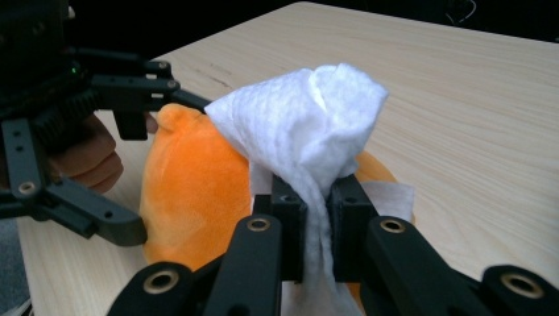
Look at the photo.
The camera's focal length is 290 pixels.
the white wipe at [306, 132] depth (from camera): 85 mm
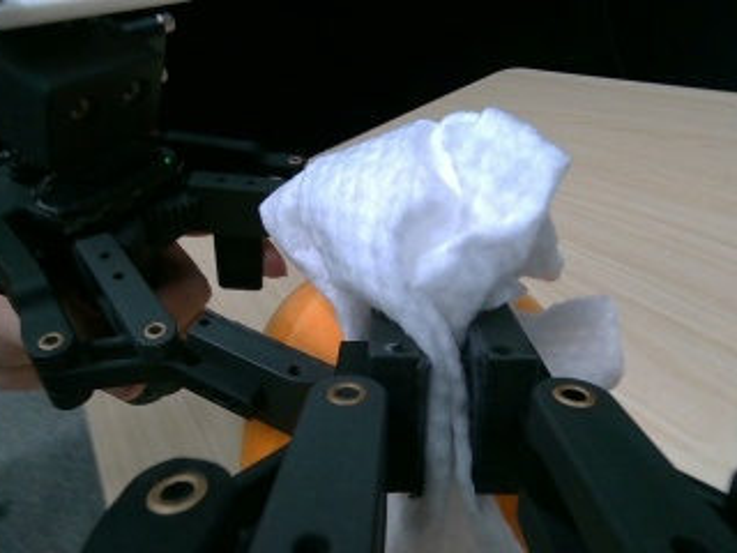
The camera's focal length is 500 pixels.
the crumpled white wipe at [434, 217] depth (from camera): 83 mm
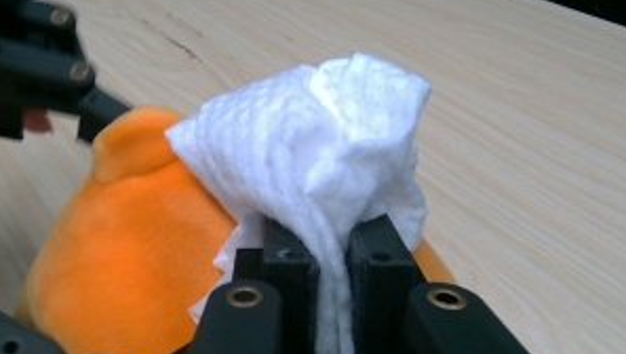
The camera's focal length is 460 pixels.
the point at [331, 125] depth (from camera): 88 mm
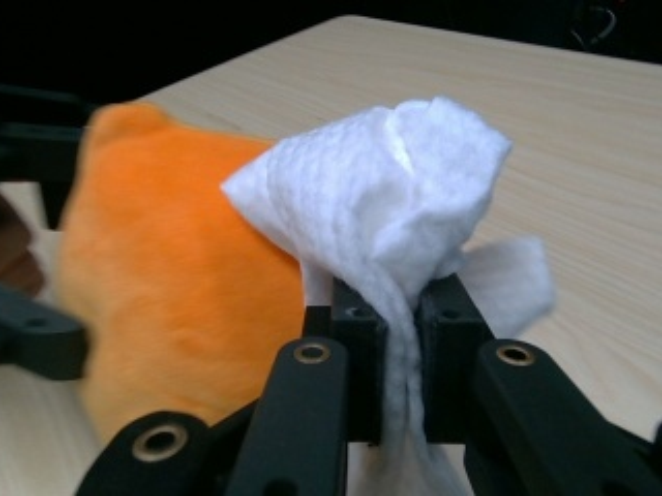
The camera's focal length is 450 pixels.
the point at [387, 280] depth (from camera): 84 mm
